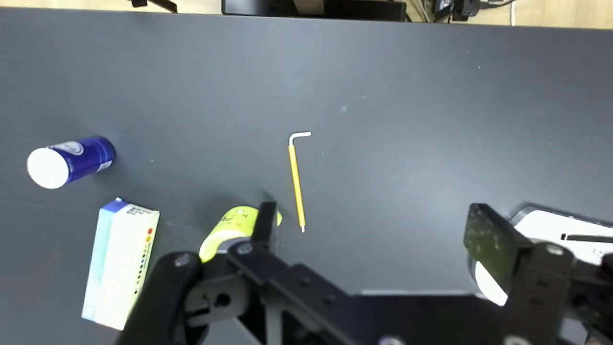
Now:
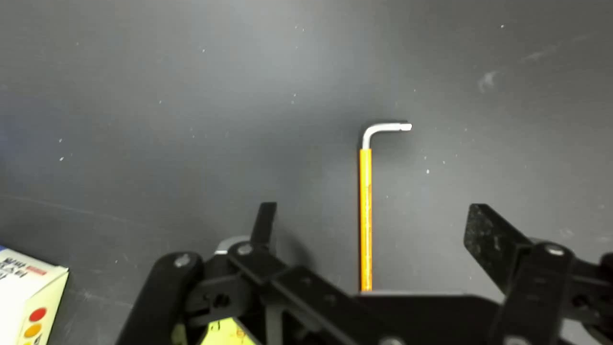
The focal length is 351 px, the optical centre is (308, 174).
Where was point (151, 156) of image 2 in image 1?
[193, 156]
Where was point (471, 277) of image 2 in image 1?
[350, 203]
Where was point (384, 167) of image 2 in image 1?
[301, 153]
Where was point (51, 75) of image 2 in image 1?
[145, 122]
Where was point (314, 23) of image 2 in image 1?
[261, 90]
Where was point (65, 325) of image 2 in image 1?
[159, 239]
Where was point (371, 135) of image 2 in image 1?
[293, 138]
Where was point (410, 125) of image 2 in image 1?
[310, 133]
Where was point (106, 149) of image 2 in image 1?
[172, 154]
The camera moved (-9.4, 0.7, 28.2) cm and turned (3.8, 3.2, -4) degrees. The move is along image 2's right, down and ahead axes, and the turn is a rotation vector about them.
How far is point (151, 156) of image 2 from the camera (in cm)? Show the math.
In image 1: (193, 156)
Lens distortion: small
Corrected for the turn = (193, 156) rotated by (-3.8, -3.2, 4) degrees = (172, 170)
Parallax in x = 172 − 151 = 21 px
Pixels from centre = 172 − 308 = -136 px
Depth = (focal length × move right − pixels from centre × move ahead) / parallax = (351 × (-9.4) − (-136) × 28.2) / 21 = (-3299.4 − (-3835.2)) / 21 = 535.8 / 21 = 25.5 cm
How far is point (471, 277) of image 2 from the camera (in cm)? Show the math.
In image 1: (350, 203)
Lens distortion: small
Corrected for the turn = (350, 203) rotated by (-3.8, -3.2, 4) degrees = (328, 229)
Parallax in x = 328 − 471 = -143 px
Pixels from centre = 328 − 308 = 20 px
Depth = (focal length × move right − pixels from centre × move ahead) / parallax = (351 × (-9.4) − 20 × 28.2) / (-143) = (-3299.4 − 564) / (-143) = -3863.4 / (-143) = 27.0 cm
